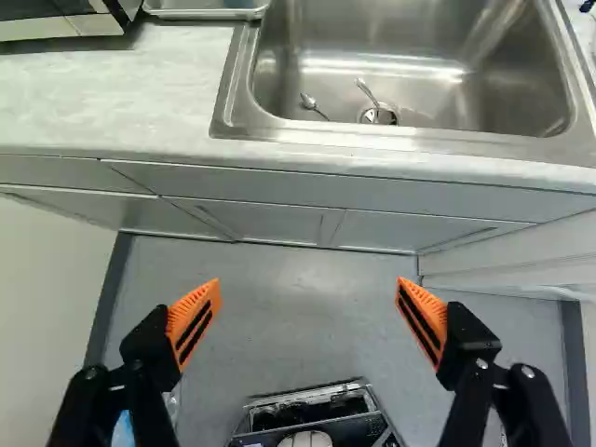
* **nearer of point (533,82) and point (80,16):** point (80,16)
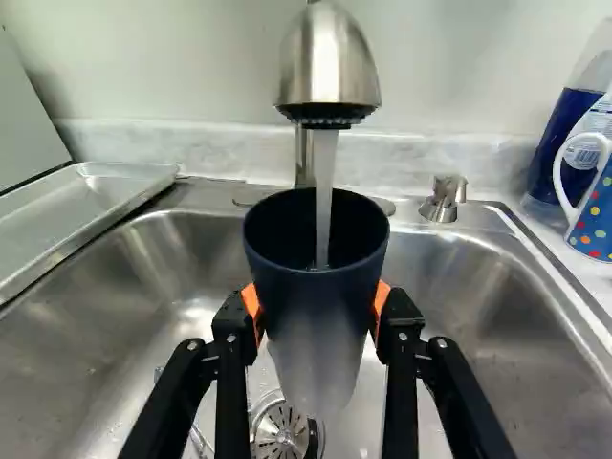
* **nearer of point (261,153) and point (477,432):** point (477,432)
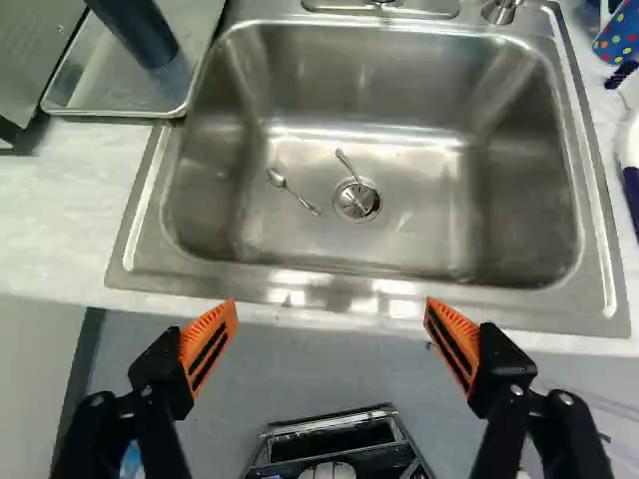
* **nearer of the cup seen at (138,32) and the tray seen at (105,88):** cup
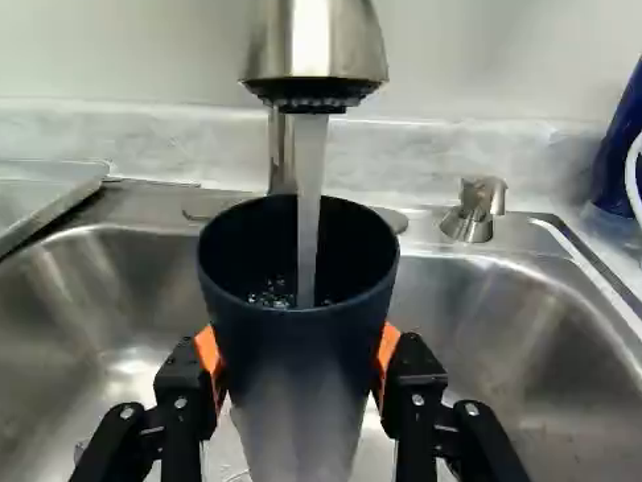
* **nearer of point (477,417) and the soap pump seen at (474,209):** point (477,417)
